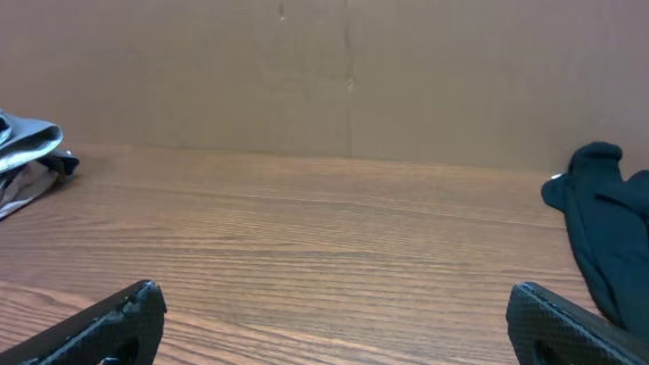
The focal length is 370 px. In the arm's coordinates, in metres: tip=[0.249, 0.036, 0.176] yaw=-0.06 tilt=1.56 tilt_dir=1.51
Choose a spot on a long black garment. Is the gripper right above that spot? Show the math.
Long black garment: at (640, 299)
Where the gripper would land: below the picture
Gap right in the picture: about 0.256 m
Gap up in the picture: about 0.163 m
Picture right, in the arm's axes = (cos(yaw), sin(yaw)) = (cos(-0.06), sin(-0.06)) = (0.998, -0.060)
Picture up, in the arm's axes = (-sin(yaw), cos(yaw)) = (0.060, 0.998)
Move = gap right * picture right + gap up * picture up = 0.256 * (0.998, -0.060) + 0.163 * (0.060, 0.998) = (0.265, 0.147) m
New position = tip + move = (0.249, 0.036) + (0.265, 0.147) = (0.514, 0.183) m
Distance to move = sqrt(0.265^2 + 0.147^2) = 0.303 m
Lined up (within 0.02 m)? 0.303 >= 0.02, so no
